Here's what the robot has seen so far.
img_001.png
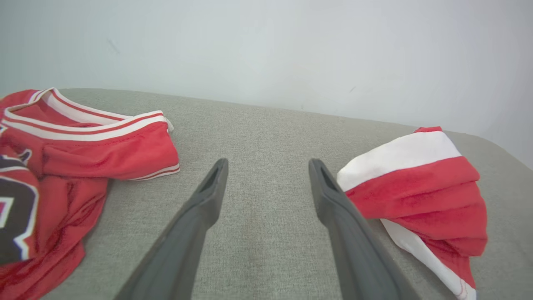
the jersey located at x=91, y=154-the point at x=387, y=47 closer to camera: the jersey located at x=91, y=154
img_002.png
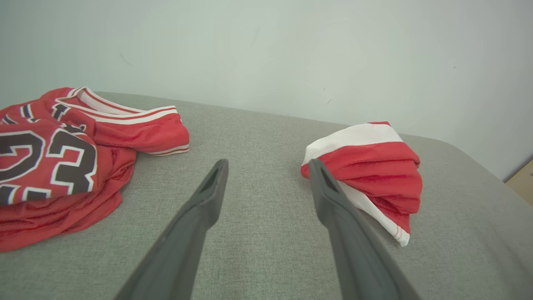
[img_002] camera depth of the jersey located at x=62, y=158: 15.7 cm
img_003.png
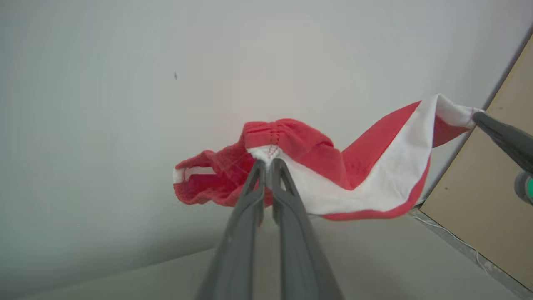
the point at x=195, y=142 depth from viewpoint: 34.0 cm
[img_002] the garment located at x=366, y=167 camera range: 24.3 cm
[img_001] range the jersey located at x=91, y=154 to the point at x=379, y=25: 56.3 cm
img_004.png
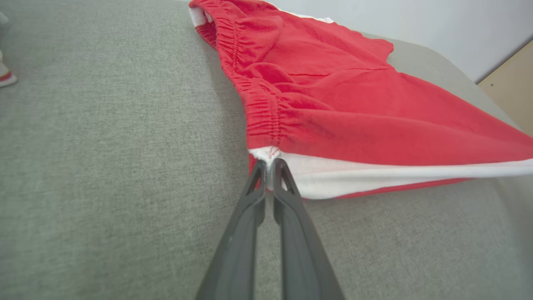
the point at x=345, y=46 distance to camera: 25.5 cm
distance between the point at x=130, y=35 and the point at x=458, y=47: 112.0 cm
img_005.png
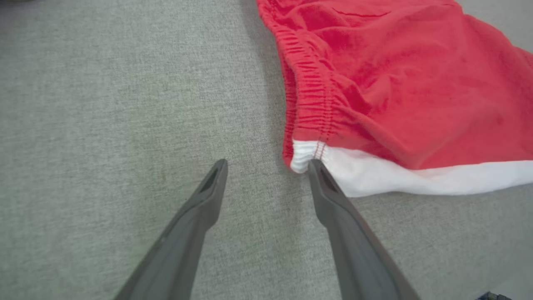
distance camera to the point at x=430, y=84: 14.4 cm
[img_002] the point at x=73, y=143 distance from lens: 16.5 cm
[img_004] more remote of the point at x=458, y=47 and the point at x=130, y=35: the point at x=458, y=47
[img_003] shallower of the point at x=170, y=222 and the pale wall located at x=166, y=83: the pale wall located at x=166, y=83
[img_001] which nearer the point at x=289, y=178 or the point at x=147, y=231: the point at x=147, y=231
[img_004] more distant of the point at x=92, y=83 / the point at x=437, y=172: the point at x=437, y=172
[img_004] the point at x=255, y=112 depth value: 11.6 cm
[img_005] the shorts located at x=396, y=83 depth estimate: 13.6 cm
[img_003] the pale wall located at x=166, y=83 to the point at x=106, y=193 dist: 20.1 cm
